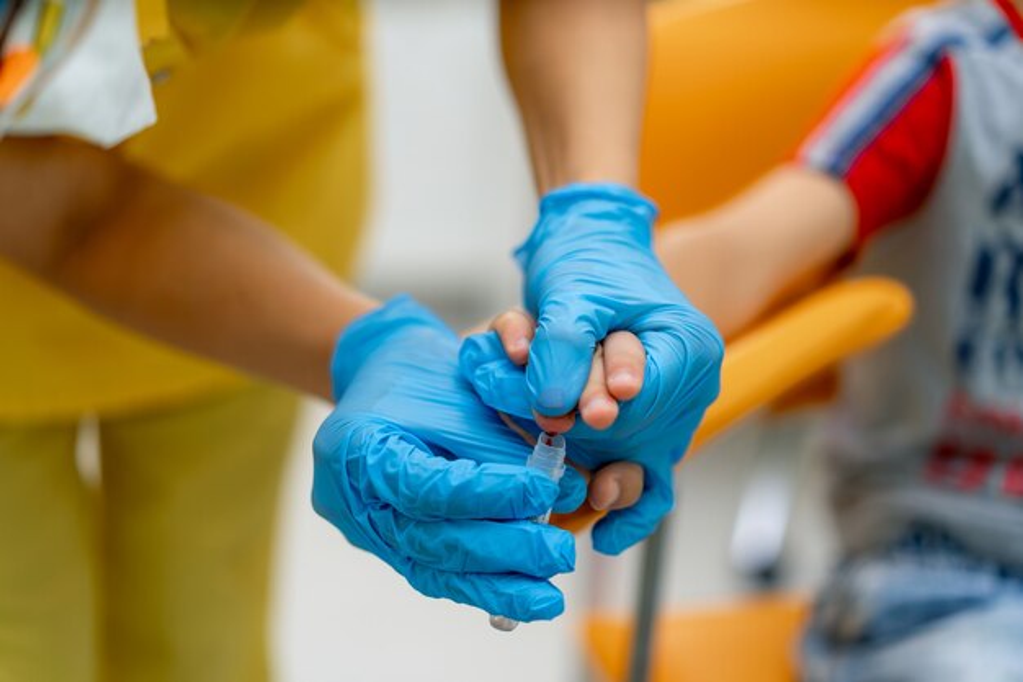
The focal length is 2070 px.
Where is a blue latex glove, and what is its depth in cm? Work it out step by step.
Position in the image: (582, 313)
Edges: (572, 185), (644, 535)
Apparent span = sqrt((644 - 572)^2 + (535 - 185)^2) = 357 px
Real span ≈ 16.0 cm
Distance from the camera = focal length * real span / apparent span = 2070 * 16.0 / 357 = 92.8 cm
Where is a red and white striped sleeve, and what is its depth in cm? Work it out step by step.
Position in the image: (888, 133)
Edges: (857, 242), (924, 46)
Apparent span = sqrt((924 - 857)^2 + (242 - 46)^2) = 207 px
Real span ≈ 12.0 cm
Distance from the camera = focal length * real span / apparent span = 2070 * 12.0 / 207 = 120.0 cm
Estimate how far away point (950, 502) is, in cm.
121.5
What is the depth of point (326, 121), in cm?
126.1
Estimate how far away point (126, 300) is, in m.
1.010
